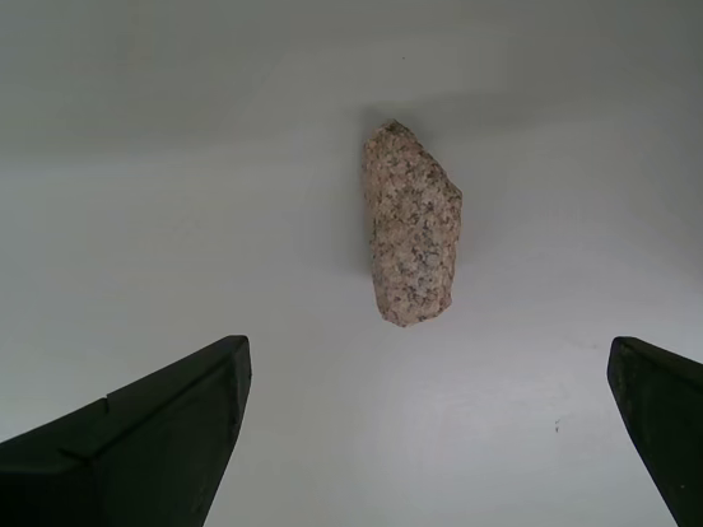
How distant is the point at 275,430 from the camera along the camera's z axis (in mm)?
215

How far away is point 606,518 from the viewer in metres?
0.216

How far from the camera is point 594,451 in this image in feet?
0.689

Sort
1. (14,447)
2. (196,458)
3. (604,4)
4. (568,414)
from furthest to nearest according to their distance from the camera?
(568,414) > (604,4) > (196,458) > (14,447)

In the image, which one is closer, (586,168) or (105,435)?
(105,435)

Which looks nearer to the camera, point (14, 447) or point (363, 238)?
point (14, 447)

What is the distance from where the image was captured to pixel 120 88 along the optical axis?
19.0 cm

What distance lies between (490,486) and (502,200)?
126mm

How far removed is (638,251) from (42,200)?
23.3 cm

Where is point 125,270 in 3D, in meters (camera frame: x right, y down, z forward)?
(-0.089, 0.003, 0.204)

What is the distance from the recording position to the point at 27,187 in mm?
199

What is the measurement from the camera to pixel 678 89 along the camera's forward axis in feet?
0.592

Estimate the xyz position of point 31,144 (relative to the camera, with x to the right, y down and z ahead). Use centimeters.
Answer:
(-11.9, -4.4, 19.5)

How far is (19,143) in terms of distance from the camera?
195mm

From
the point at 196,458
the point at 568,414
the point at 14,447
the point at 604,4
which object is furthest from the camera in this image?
the point at 568,414

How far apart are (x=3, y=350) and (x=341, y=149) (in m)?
0.161

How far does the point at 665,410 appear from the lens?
84 mm

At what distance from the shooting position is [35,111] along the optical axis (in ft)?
0.633

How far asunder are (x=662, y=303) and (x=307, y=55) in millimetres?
170

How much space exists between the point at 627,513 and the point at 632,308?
97mm

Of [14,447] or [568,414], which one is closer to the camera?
[14,447]

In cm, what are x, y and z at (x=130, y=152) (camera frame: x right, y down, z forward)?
(-8.3, -4.2, 19.5)

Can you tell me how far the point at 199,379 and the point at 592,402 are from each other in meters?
0.181
